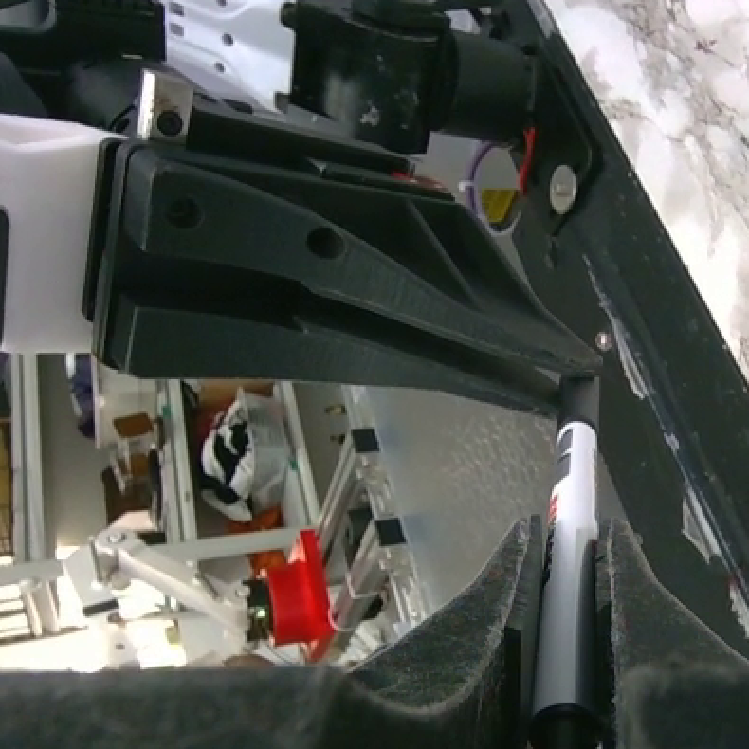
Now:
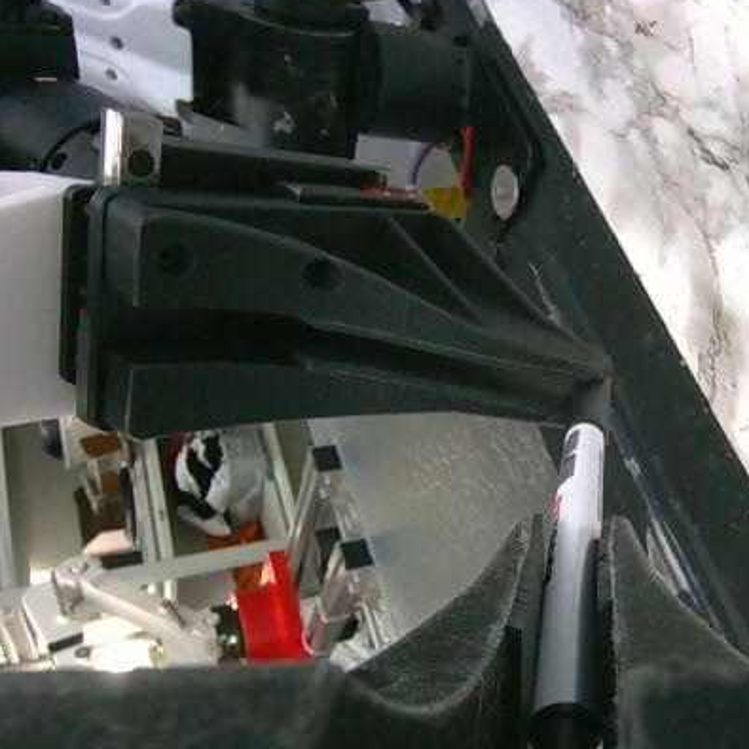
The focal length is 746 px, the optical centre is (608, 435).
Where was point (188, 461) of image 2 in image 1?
[215, 447]
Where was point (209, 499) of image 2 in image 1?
[233, 485]
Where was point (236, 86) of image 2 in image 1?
[329, 82]
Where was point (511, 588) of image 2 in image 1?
on the gripper
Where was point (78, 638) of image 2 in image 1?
[113, 603]
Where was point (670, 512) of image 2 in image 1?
[705, 484]
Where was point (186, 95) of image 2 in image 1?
[285, 88]
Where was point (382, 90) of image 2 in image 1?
[457, 91]
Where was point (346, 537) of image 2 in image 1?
[378, 516]
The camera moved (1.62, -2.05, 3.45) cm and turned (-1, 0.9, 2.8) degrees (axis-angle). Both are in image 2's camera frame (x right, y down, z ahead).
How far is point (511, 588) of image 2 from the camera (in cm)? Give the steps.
Match in image 1: it moves with the camera, so can't triangulate
Depth by eye ≈ 10.3 cm
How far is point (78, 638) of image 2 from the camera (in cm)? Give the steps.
Match in image 1: (113, 603)
Lens distortion: too large to triangulate
Depth by eye ≈ 94.6 cm
